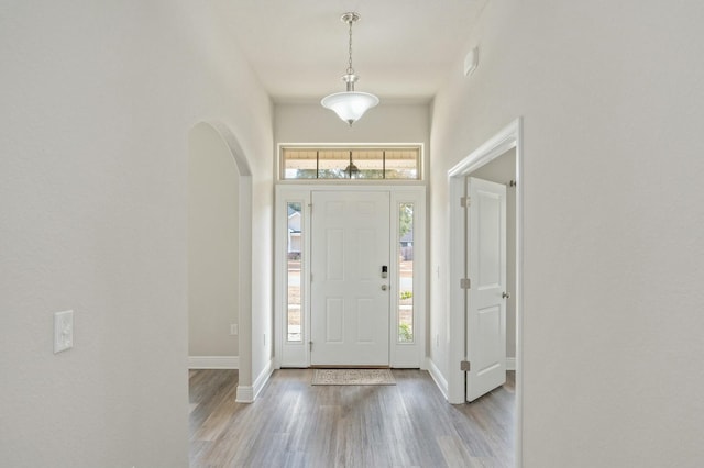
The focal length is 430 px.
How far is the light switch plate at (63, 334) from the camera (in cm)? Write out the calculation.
Edges: (63, 310), (63, 351)
Physical size ≈ 12.5 cm
Size in pixels = 351 − 310 = 41 px
Depth = focal length × physical size ÷ size in pixels = 430 × 12.5 ÷ 41 = 131.1 cm
